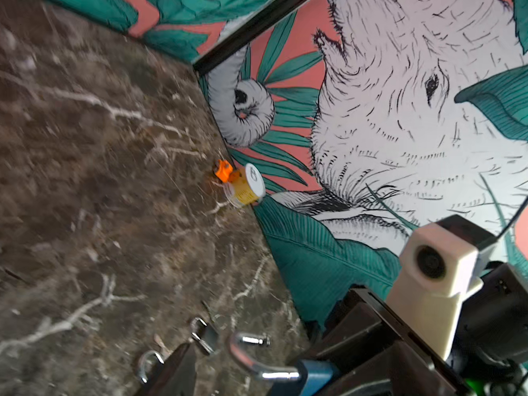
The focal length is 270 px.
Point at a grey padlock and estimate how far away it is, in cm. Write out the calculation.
Position in the image: (205, 335)
Endpoints: (193, 318), (216, 350)
Size in the image = √((216 - 193)² + (350 - 318)²) = 39 px
Real size ≈ 5.4 cm
Distance = focal length · real size / size in the image = 270 · 5.4 / 39 = 37.4 cm
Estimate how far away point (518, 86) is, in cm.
53.5
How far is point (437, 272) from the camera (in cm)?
15.9
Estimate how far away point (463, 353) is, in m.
0.22
